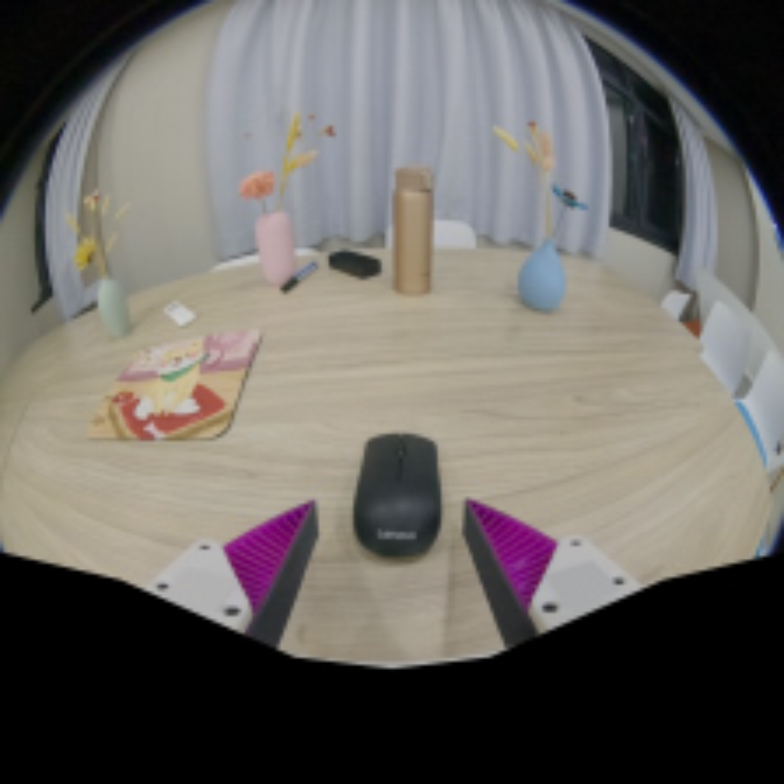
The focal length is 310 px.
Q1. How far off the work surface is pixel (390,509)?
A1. Pixel (390,509) is 3.4 cm above the work surface.

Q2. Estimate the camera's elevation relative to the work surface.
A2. The camera is 20.7 cm above the work surface.

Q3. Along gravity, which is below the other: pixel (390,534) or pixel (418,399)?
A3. Of pixel (390,534) and pixel (418,399), pixel (418,399) is lower.

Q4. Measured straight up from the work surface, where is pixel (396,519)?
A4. Relative to the work surface, the height of pixel (396,519) is 3.3 cm.

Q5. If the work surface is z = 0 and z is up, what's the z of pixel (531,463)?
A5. Pixel (531,463) is 0.0 cm above the work surface.

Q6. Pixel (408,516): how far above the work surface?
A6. Measured up from the work surface, pixel (408,516) is at 3.3 cm.

